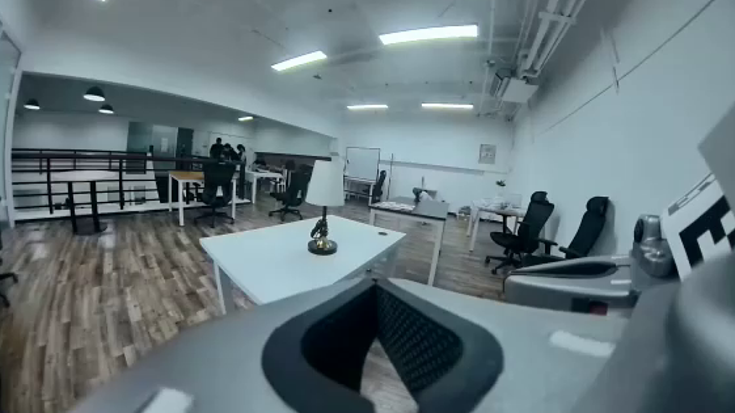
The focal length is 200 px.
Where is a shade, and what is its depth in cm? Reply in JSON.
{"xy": [326, 178], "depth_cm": 75.3}
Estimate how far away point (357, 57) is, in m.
3.53
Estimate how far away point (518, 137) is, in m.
4.13
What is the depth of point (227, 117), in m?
4.88
